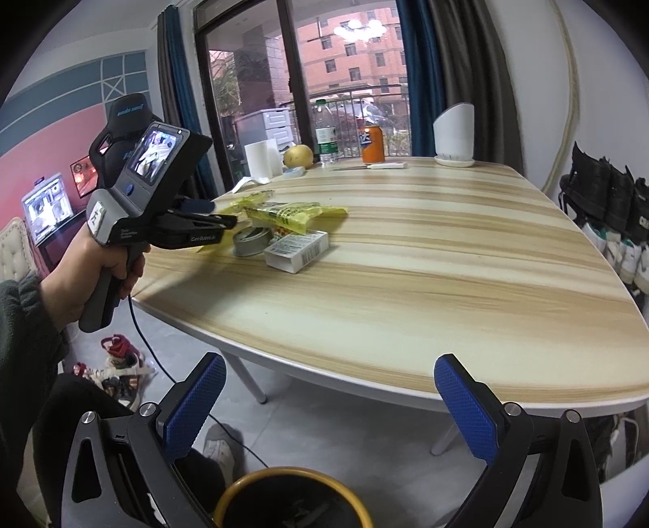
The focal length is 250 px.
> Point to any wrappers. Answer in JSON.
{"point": [292, 213]}
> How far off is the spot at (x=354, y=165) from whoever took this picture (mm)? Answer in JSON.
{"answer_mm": 654}
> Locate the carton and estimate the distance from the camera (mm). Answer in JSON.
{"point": [298, 250], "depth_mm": 223}
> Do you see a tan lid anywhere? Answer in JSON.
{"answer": false}
